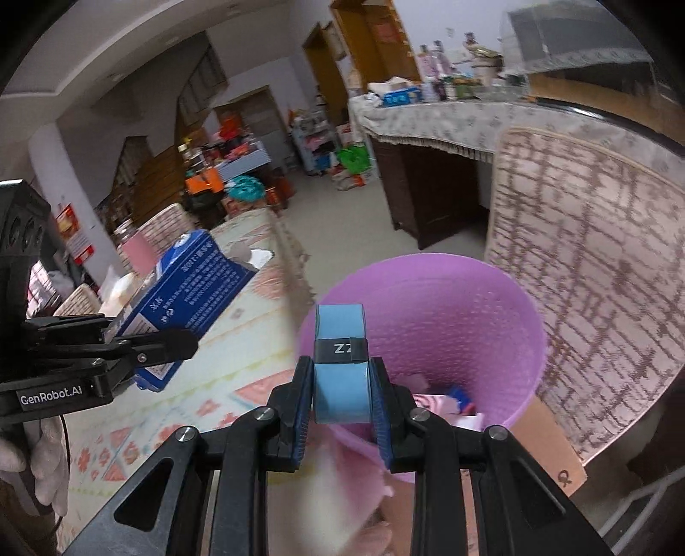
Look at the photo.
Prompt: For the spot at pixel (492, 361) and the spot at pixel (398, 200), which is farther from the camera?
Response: the spot at pixel (398, 200)

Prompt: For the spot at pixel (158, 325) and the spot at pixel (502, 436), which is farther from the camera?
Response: the spot at pixel (158, 325)

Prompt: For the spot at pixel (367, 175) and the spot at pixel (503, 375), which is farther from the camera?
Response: the spot at pixel (367, 175)

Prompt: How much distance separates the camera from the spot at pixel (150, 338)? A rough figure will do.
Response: 11 cm

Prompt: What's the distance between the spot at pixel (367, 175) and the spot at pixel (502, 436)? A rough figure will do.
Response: 317 cm

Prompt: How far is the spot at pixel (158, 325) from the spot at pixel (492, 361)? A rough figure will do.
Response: 32 cm

